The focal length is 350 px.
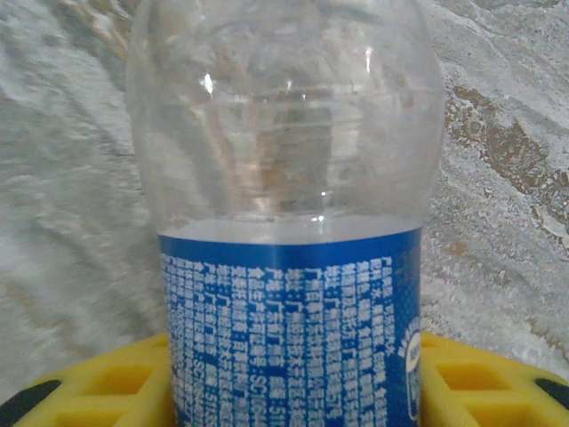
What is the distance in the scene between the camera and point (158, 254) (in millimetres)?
108

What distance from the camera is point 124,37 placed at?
0.369ft

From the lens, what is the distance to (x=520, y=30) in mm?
161

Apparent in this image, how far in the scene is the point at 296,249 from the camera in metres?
0.053

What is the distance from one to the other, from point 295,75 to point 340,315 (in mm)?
95

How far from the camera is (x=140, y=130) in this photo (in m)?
0.110

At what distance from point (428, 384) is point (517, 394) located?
14 mm

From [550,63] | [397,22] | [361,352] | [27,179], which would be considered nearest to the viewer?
[361,352]

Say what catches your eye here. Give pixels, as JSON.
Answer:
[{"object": "clear plastic bottle", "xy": [284, 178]}]

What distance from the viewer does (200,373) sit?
56 mm

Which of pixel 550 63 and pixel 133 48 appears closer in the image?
pixel 133 48

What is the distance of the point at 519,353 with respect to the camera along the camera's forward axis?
139 mm

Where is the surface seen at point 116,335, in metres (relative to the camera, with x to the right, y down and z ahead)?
(-0.051, 0.036, 0.102)

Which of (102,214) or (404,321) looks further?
(102,214)

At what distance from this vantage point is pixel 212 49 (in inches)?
4.68

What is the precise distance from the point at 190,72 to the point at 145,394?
9.7 cm

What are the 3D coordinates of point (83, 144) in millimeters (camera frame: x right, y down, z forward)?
(-63, -21, 105)

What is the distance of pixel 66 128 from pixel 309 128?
7.6 cm
